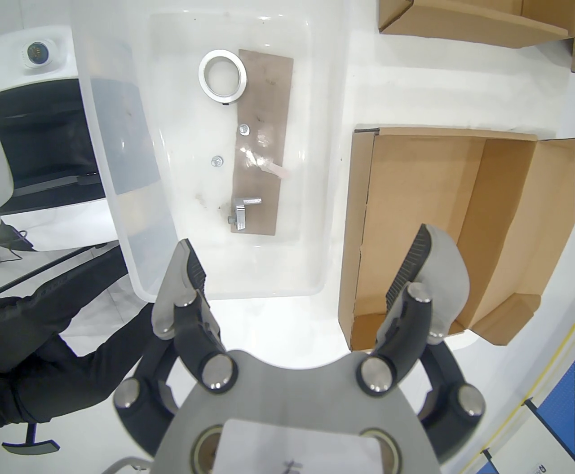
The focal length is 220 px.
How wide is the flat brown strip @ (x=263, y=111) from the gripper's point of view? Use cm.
5.9cm.
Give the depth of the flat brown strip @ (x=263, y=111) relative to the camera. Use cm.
24.9cm.
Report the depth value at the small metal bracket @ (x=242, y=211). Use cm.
28.7cm.
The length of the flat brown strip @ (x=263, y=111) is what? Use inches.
8.5in.
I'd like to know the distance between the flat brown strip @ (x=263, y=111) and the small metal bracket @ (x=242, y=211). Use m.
0.125m.
